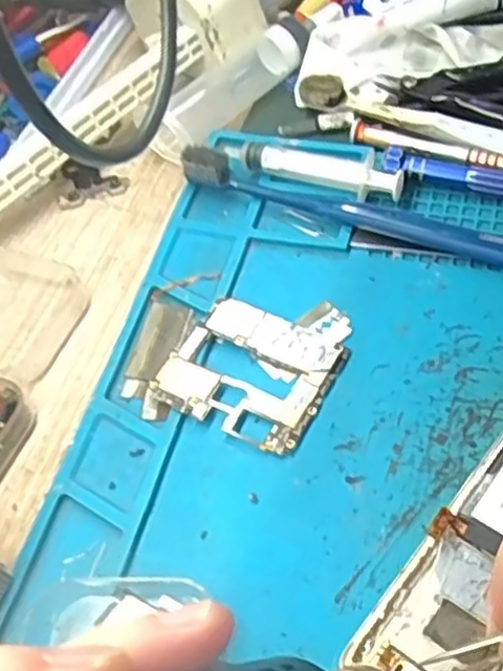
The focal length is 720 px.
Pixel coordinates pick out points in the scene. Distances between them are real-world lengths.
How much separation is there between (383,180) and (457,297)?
7.1 cm

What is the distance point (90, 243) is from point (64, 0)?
0.180m

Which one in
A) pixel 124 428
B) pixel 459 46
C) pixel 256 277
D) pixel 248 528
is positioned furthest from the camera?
pixel 459 46

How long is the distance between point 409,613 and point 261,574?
0.056 m

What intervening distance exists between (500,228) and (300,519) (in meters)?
0.172

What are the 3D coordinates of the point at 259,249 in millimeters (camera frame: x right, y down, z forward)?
(6, -39, 352)

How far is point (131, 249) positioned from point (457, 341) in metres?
0.169

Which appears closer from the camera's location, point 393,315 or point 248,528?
point 248,528

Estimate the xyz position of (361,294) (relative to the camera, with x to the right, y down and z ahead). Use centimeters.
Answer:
(5.1, -1.8, 32.7)

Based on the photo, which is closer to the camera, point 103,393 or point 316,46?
point 103,393

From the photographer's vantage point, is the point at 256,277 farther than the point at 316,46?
No

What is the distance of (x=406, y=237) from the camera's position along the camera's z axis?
33.3cm

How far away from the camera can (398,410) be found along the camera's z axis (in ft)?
0.945

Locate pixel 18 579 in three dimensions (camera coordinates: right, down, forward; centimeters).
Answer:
(-8.4, 9.2, 27.9)

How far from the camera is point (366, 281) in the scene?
13.06 inches

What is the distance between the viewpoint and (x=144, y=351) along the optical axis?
12.91 inches

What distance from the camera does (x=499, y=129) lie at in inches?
13.98

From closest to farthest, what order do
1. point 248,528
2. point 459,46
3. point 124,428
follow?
point 248,528
point 124,428
point 459,46

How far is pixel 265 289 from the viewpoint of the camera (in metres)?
0.337

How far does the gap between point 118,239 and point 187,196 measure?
0.134 feet

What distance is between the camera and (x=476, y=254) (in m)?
0.319

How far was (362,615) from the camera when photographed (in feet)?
0.796

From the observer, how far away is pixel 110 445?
0.994 feet
